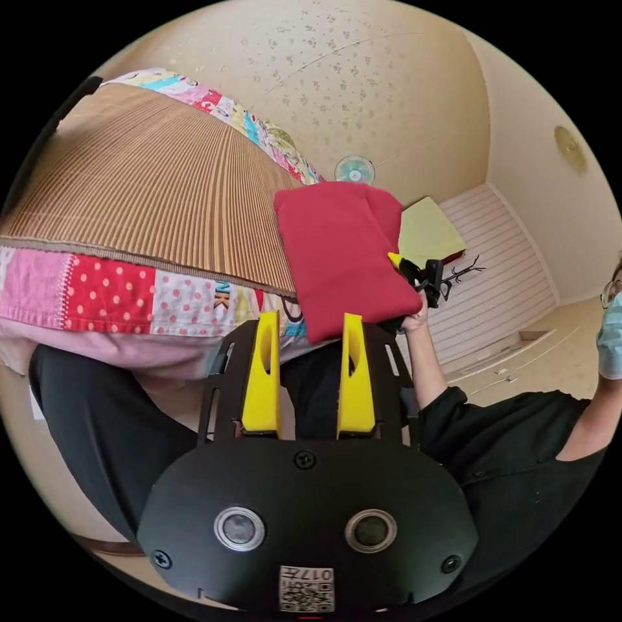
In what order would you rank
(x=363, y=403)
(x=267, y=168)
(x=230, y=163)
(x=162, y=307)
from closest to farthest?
1. (x=363, y=403)
2. (x=162, y=307)
3. (x=230, y=163)
4. (x=267, y=168)

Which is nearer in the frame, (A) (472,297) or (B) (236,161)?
(B) (236,161)

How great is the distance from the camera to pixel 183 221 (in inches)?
9.28

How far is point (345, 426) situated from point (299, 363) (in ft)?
1.855

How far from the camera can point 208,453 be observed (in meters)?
0.044

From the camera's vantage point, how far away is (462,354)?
2.142 m

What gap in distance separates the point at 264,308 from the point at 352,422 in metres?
0.295

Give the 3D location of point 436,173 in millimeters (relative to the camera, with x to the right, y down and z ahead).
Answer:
(1745, -2047, 1757)

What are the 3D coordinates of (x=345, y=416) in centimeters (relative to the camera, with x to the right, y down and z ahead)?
(1.2, 3.9, 6.5)

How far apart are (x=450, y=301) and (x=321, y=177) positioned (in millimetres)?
2414

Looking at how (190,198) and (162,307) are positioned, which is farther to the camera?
(190,198)

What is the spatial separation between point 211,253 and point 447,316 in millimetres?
2966

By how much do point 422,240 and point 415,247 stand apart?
0.147 m

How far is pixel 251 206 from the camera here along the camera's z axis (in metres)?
0.423

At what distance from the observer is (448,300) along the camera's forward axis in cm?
229.3

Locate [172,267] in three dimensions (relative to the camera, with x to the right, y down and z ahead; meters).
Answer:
(-0.194, -0.068, 0.202)

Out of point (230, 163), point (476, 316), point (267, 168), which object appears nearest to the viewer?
point (230, 163)

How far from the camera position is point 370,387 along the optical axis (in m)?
0.075

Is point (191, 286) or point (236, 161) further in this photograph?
point (236, 161)

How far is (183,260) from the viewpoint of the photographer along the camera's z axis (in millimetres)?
218

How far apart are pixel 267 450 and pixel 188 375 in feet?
1.092

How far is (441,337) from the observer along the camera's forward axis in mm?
2349

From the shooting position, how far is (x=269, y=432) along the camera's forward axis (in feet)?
0.194
